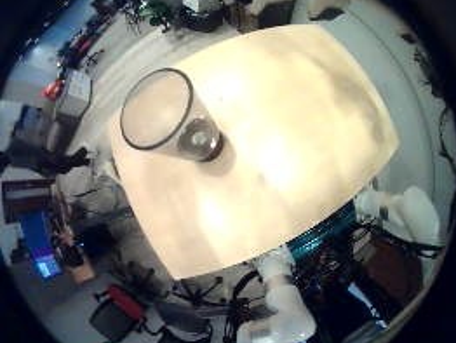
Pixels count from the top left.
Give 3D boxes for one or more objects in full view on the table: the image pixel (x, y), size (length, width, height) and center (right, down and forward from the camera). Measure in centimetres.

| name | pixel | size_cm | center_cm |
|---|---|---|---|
| clear drinking glass | [162, 112] | [13.7, 12.2, 25.3] | [-8.7, -8.2, 26.3] |

